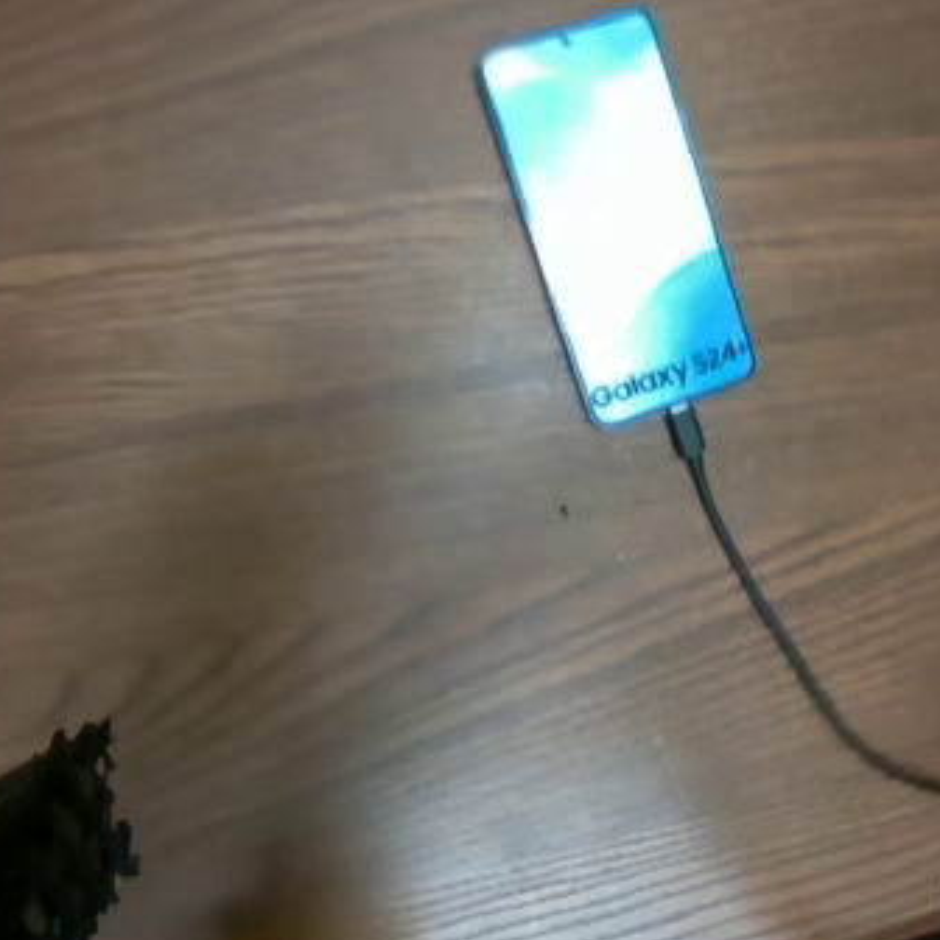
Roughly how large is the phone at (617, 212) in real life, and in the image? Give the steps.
True size: about 15.7 cm
Opposite edges: (560, 32), (677, 403)
Apparent size = sqrt((677 - 560)^2 + (403 - 32)^2) = 389 px
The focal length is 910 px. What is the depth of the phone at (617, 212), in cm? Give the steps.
Depth = focal length * true size / apparent size = 910 * 15.7 / 389 = 36.7 cm
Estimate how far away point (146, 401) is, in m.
0.36
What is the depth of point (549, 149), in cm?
36.6
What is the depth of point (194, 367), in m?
0.36
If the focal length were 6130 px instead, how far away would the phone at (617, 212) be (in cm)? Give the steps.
Depth = focal length * true size / apparent size = 6130 * 15.7 / 389 = 247.4 cm
